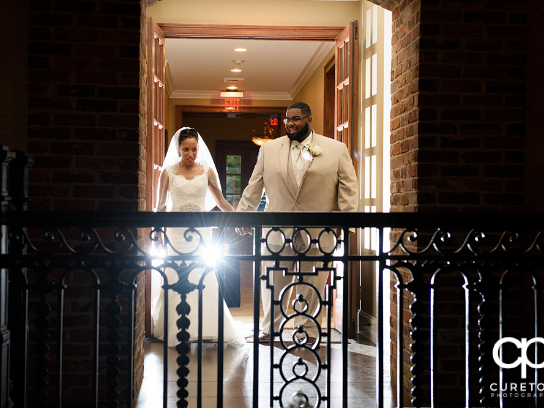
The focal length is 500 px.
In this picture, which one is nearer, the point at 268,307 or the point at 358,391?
the point at 358,391

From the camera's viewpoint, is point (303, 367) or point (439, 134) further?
point (303, 367)

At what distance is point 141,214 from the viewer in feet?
6.08

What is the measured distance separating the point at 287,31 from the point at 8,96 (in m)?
2.90

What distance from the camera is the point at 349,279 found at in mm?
4633

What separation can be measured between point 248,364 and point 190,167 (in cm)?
188

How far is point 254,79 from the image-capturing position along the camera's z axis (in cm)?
955

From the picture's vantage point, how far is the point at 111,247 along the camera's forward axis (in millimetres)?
2762

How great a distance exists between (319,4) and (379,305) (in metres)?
3.82

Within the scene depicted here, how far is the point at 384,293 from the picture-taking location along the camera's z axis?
4.01 meters

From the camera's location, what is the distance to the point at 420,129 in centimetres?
284

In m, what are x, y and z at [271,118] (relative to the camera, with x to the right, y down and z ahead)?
(-0.02, -1.97, 11.54)

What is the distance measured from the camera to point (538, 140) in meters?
2.79

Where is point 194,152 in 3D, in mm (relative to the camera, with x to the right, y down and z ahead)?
(-689, -459, 4445)

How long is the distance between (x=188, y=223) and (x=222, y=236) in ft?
0.47

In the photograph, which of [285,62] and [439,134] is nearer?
[439,134]

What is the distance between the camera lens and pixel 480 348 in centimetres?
201

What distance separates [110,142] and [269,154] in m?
1.56

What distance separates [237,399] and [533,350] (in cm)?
167

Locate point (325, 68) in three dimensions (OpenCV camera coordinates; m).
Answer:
(0.70, -1.78, 6.60)

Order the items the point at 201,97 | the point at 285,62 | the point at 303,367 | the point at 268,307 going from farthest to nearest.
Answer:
1. the point at 201,97
2. the point at 285,62
3. the point at 268,307
4. the point at 303,367

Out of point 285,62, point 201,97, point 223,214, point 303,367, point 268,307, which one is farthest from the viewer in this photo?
point 201,97

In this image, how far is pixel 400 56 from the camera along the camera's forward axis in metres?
3.13
